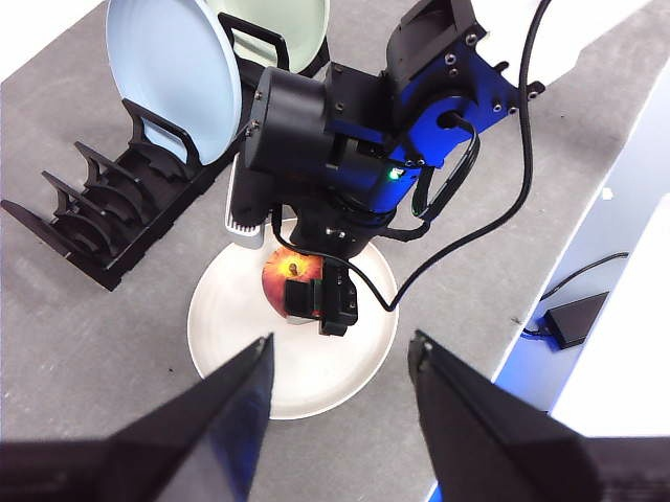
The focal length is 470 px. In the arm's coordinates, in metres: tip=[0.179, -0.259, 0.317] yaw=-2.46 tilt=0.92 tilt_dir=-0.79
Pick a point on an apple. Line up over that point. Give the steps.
Apple: pixel (282, 276)
Spot straight below the gripper: (394, 480)
Offset right in the picture: about -0.078 m
Offset up in the picture: about 0.142 m
Picture right, in the arm's axes = (cos(yaw), sin(yaw)) = (cos(-2.46), sin(-2.46)) = (-0.777, -0.630)
Picture up, in the arm's axes = (-sin(yaw), cos(yaw)) = (0.630, -0.777)
Move = offset right * picture right + offset up * picture up = -0.078 * (-0.777, -0.630) + 0.142 * (0.630, -0.777) = (0.150, -0.061) m
Target = tip + move = (0.179, -0.259) + (0.150, -0.061) = (0.329, -0.320) m
Length of the move = sqrt(0.150^2 + (-0.061)^2) = 0.162 m
Lined up already (within 0.02 m)? 0.162 >= 0.02, so no
